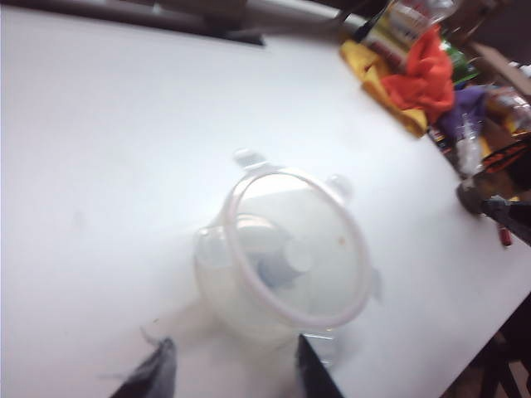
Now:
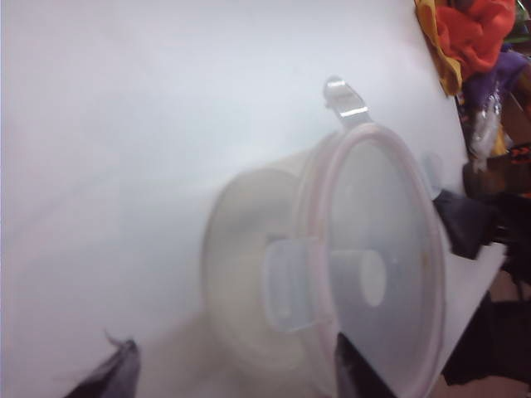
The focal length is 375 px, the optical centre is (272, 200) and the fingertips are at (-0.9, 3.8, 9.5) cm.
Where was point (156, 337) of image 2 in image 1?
[166, 316]
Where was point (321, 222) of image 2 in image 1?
[230, 219]
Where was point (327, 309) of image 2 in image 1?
[237, 257]
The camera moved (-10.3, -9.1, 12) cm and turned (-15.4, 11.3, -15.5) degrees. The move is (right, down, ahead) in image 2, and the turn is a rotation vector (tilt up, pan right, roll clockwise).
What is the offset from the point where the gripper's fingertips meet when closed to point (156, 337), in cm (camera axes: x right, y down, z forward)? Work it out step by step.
In image 1: (166, 316)
Lens distortion: small
Without the rotation = (166, 316) rotated by (15.4, -11.3, 15.5) degrees = (71, 174)
Shift in y = 174 - 337 = -163 px
Pixels from centre = 174 - 200 = -26 px
Depth = (focal length · move down - pixels from centre · move ahead) / shift = (375 · (-9.1) - (-26) · 12) / (-163) = (-3412.5 - (-312)) / (-163) = -3100.5 / (-163) = 19.0 cm
Right of the camera = (x - centre x) · depth / focal length = (156 - 272) · 19.0 / 375 = -5.9 cm
Down from the camera = (y - centre y) · depth / focal length = (337 - 200) · 19.0 / 375 = 6.9 cm
From the fingertips = (right, down, depth) - fingertips = (-5.9, 6.9, 19.0) - (-0.9, 3.8, 9.5) = (-5.0, 3.1, 9.5) cm
Between the fingers? no
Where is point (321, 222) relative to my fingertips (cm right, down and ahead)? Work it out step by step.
In image 1: (230, 219)
Lens distortion: small
Without the rotation = (230, 219) rotated by (15.4, -11.3, 15.5) degrees = (161, 93)
Shift in x = 161 - 321 = -160 px
Pixels from centre = 161 - 272 = -111 px
Depth = (focal length · move right - pixels from centre · move ahead) / shift = (375 · (-10.3) - (-111) · 12) / (-160) = (-3862.5 - (-1332)) / (-160) = -2530.5 / (-160) = 15.8 cm
Right of the camera = (x - centre x) · depth / focal length = (321 - 272) · 15.8 / 375 = 2.1 cm
Down from the camera = (y - centre y) · depth / focal length = (222 - 200) · 15.8 / 375 = 0.9 cm
From the fingertips = (right, down, depth) - fingertips = (2.1, 0.9, 15.8) - (-0.9, 3.8, 9.5) = (3.0, -2.9, 6.3) cm
Between the fingers? no
